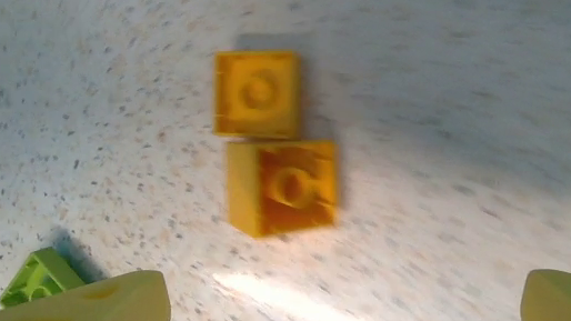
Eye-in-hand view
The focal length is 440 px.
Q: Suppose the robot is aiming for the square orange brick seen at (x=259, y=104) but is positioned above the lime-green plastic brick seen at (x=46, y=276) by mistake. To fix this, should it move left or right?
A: right
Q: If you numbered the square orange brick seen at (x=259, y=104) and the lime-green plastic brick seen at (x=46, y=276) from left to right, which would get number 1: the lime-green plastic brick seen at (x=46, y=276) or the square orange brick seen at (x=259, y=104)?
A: the lime-green plastic brick
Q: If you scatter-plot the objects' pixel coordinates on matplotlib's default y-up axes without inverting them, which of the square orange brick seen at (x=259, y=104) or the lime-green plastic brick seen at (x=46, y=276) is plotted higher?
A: the lime-green plastic brick
